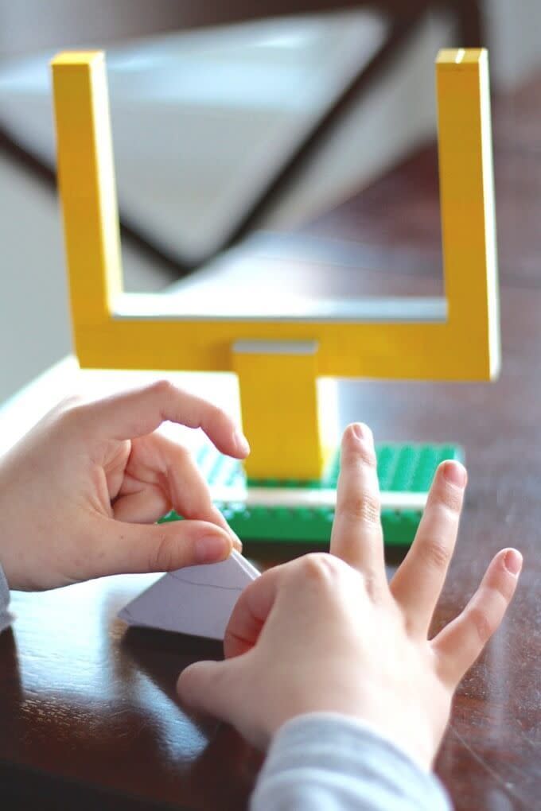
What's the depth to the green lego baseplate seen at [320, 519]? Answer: Close to 60.6 cm.
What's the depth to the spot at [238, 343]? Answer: Close to 61.9 cm.
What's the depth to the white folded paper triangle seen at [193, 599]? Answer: Close to 54.9 cm.
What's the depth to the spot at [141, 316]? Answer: Close to 62.8 cm.
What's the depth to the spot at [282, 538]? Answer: Close to 61.1 cm.
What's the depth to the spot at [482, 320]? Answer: Close to 59.7 cm.
